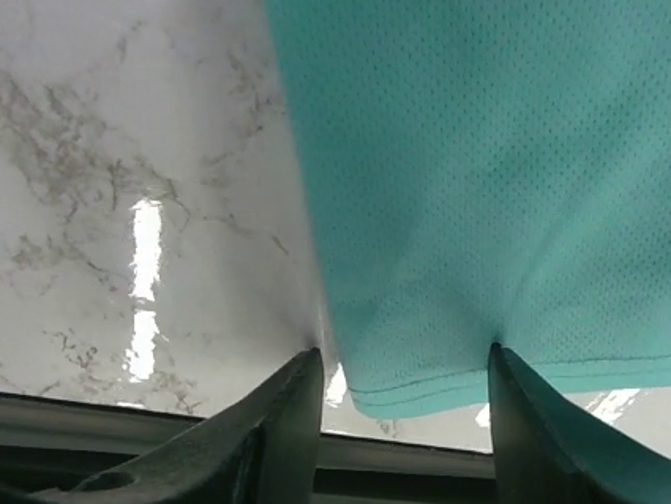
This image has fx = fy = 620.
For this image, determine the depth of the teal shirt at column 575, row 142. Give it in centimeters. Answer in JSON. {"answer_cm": 11.0}
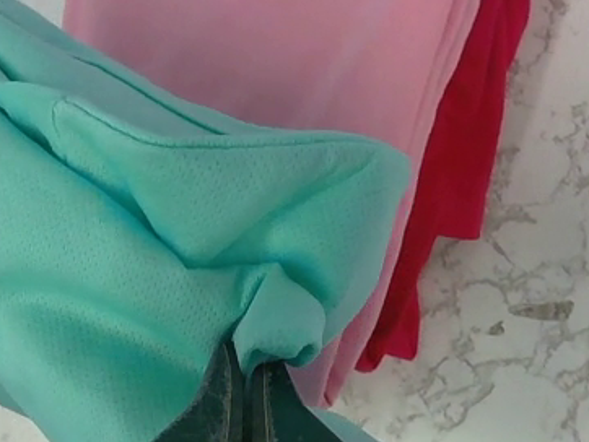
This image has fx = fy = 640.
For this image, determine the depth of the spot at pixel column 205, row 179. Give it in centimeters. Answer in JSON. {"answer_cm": 14.6}
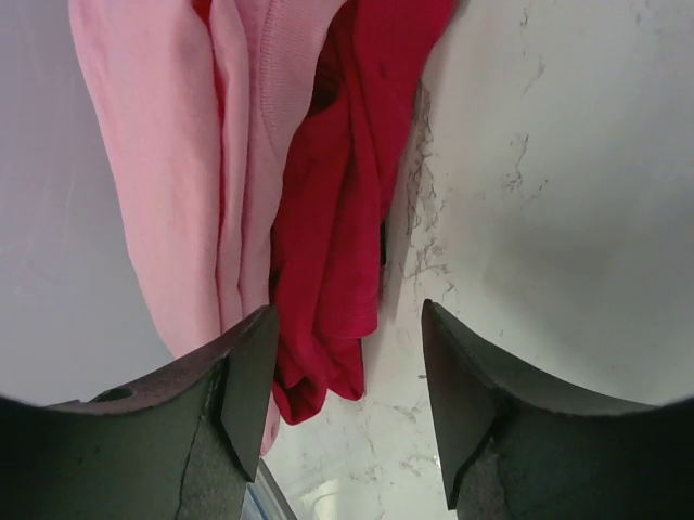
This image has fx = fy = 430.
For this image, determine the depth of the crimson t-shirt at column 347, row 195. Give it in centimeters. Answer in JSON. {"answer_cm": 17.3}
